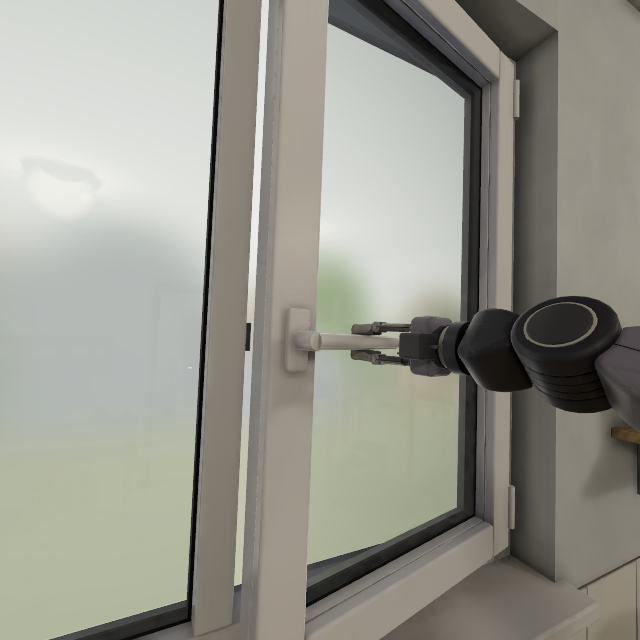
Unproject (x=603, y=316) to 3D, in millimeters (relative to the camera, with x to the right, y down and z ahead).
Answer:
(169, -2, 198)

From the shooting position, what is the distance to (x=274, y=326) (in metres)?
0.36

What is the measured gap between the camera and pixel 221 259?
45.2 centimetres

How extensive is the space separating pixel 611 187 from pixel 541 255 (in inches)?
10.66

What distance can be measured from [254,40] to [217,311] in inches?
15.57

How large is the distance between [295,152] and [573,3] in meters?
0.79

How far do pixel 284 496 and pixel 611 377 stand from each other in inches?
12.33

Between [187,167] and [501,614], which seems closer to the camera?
[187,167]

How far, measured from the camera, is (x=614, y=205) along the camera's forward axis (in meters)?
0.75

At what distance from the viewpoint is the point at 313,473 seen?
22.84 inches

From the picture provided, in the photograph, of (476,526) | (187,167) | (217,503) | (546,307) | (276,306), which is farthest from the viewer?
(476,526)

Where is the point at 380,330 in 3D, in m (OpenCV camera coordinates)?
(0.066, 0.011, 0.362)

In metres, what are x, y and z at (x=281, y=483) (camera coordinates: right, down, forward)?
(-0.042, 0.177, 0.361)

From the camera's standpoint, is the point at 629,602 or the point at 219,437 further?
the point at 629,602

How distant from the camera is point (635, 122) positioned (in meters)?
0.80

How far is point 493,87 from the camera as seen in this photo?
67.5 centimetres

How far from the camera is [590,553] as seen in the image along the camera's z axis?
0.67m

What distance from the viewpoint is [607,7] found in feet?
2.47

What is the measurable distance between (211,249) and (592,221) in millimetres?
775

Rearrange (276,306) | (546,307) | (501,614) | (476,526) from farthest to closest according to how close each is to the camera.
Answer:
(476,526)
(501,614)
(276,306)
(546,307)

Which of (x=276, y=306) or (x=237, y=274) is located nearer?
(x=276, y=306)

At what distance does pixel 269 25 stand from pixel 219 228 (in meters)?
0.27

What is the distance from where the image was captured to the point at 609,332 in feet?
0.62
